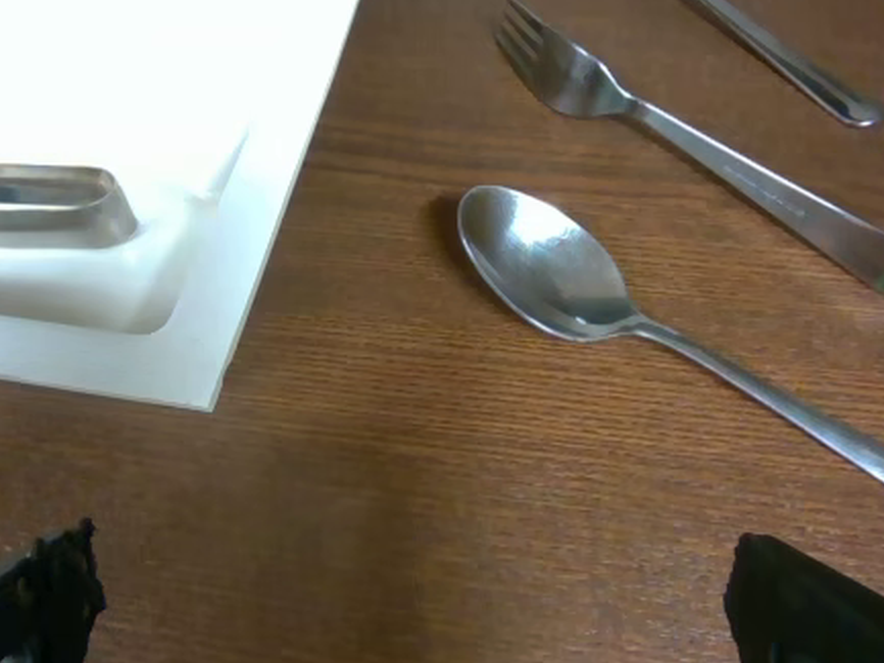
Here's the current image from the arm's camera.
| the fork seen at <572, 82> vertical displacement from end effector boresight, wrist camera (cm) | up by 4.8 |
| the metal spoon seen at <854, 109> vertical displacement from end effector boresight, wrist camera (cm) | up by 3.9 |
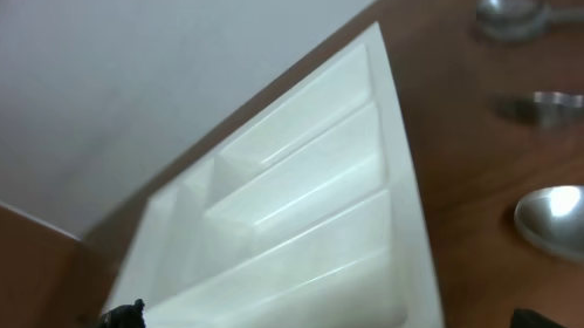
| the metal spoon seen at <517, 16> vertical displacement from end effector boresight, wrist camera (cm) | up by 6.9 |
